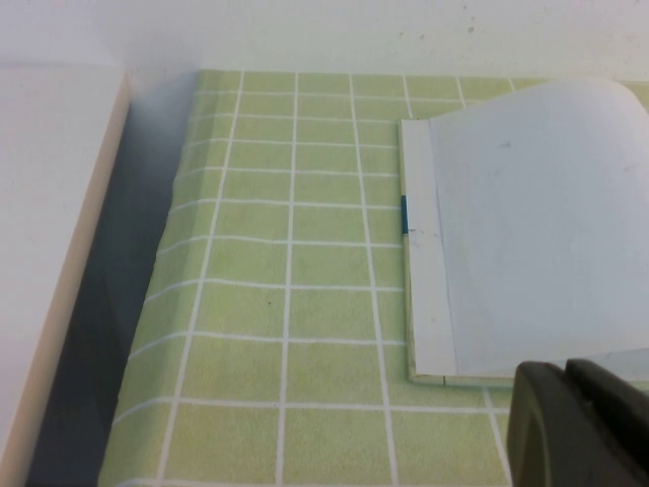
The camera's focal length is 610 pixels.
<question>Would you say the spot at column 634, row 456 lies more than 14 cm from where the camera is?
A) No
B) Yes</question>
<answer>A)</answer>
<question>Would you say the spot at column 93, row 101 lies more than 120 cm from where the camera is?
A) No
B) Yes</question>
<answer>A)</answer>
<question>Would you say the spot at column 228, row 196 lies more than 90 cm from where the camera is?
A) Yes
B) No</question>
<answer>B)</answer>
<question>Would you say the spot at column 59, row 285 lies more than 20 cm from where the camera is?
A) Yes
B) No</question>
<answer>A)</answer>
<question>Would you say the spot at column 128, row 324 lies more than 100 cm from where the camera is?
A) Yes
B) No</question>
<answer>B)</answer>
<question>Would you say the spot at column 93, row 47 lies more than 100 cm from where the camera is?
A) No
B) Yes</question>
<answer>A)</answer>
